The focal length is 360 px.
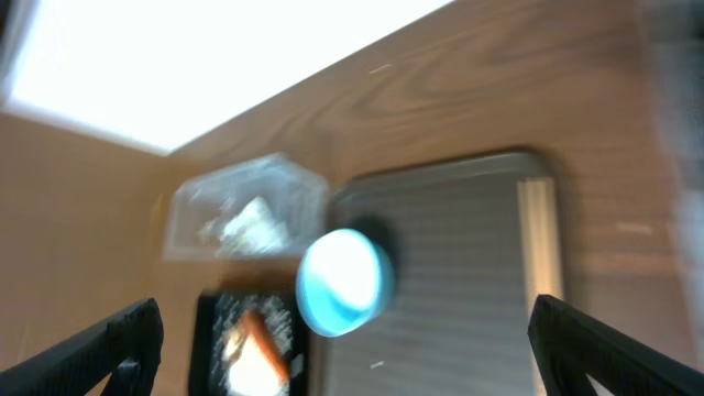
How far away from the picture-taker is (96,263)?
860mm

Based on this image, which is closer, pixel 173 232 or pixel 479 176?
pixel 479 176

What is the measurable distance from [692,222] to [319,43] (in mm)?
488

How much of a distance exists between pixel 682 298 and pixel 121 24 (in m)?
0.729

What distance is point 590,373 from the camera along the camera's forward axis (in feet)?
0.247

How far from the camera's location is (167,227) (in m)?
0.911

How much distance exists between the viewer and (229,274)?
0.672 m

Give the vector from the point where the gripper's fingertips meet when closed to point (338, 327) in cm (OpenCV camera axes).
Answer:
(-1.2, 12.1, 32.9)

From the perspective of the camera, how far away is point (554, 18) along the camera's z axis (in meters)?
0.366

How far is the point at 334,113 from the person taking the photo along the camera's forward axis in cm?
56.7

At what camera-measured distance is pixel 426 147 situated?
43.9 centimetres

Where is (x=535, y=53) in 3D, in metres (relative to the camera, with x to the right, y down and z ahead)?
(0.196, -0.150, 0.372)

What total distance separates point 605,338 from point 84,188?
105.4cm

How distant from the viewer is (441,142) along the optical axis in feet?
1.400

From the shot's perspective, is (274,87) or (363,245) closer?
(363,245)

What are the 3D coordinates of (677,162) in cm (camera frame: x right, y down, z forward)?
(25.9, -2.7, 27.9)

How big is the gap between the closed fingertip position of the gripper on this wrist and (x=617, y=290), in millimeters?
293

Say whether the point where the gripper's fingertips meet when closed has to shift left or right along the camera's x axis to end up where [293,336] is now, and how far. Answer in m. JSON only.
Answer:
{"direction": "left", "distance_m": 0.080}

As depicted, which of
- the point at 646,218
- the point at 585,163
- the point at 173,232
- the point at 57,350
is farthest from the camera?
the point at 173,232

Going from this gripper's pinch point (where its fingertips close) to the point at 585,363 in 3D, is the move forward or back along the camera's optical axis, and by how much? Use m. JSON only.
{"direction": "back", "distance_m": 0.018}

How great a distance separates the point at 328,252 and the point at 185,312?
46.8 cm

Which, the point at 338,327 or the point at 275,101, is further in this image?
the point at 275,101

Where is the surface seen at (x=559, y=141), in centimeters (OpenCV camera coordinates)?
(20.1, -5.3, 33.9)

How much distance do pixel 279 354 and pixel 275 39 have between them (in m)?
0.473

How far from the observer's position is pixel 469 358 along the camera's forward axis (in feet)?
1.147

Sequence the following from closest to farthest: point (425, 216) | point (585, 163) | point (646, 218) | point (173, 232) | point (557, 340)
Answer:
1. point (557, 340)
2. point (646, 218)
3. point (585, 163)
4. point (425, 216)
5. point (173, 232)

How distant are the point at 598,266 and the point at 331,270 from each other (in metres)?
0.295
